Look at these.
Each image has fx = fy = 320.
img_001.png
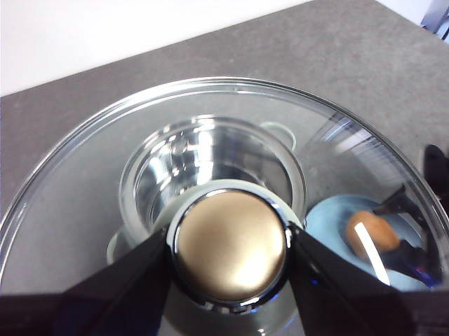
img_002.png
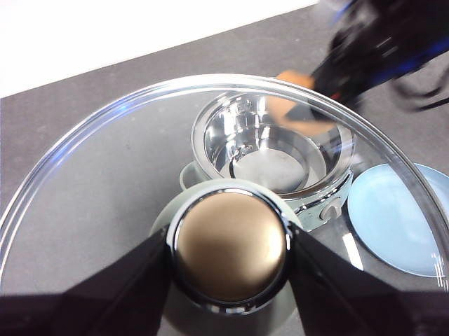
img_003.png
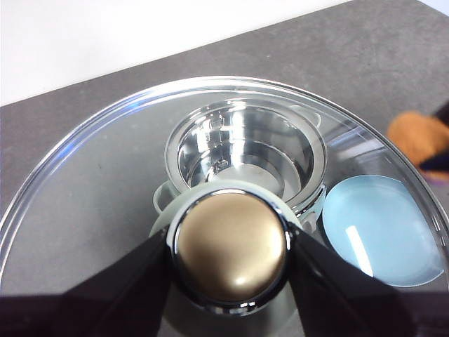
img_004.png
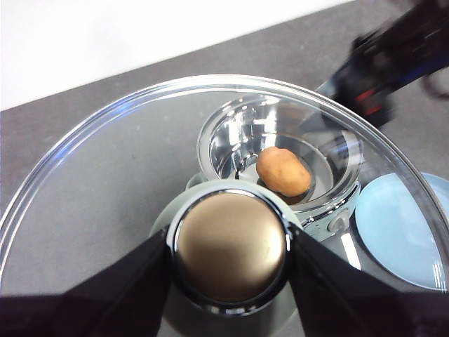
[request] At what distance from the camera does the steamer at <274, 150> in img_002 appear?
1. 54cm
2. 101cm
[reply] 1
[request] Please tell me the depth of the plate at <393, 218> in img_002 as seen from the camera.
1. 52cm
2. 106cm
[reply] 1
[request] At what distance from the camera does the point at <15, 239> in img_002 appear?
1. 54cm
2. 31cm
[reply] 1
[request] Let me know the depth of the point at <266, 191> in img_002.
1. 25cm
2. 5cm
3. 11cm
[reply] 3
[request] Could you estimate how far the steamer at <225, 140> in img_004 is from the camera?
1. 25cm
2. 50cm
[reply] 2
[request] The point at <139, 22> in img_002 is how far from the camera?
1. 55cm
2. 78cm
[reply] 2
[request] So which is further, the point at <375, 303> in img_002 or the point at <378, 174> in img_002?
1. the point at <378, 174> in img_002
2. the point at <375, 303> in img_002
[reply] 1
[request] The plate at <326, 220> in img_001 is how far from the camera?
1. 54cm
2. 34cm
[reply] 1
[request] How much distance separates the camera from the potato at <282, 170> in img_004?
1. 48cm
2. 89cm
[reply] 1
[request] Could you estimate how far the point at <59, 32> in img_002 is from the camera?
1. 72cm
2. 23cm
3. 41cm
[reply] 1
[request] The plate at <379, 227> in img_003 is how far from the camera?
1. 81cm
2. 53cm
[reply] 2
